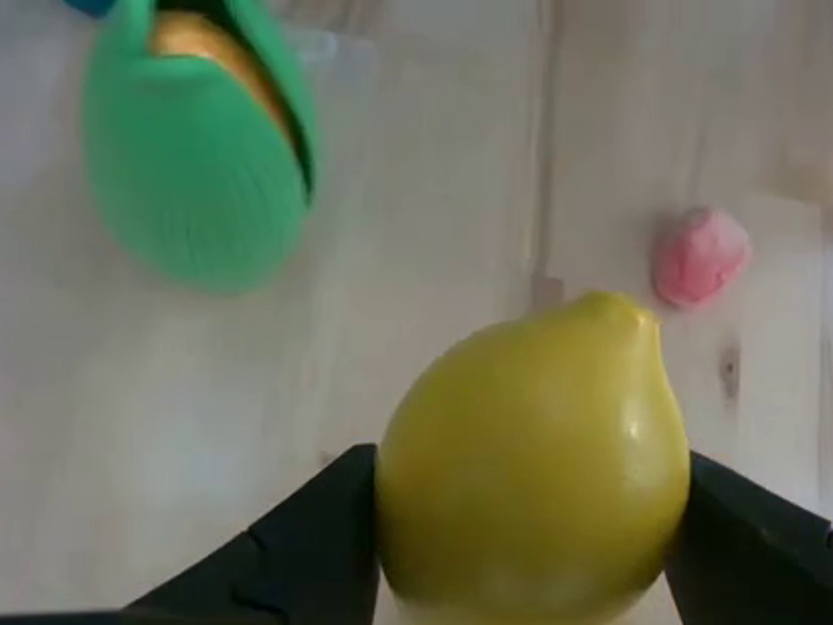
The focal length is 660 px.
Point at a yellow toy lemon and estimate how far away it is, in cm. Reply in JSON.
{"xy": [530, 476], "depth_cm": 8.1}
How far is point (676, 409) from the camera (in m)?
0.09
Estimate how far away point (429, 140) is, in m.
0.20
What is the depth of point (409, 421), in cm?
9.0
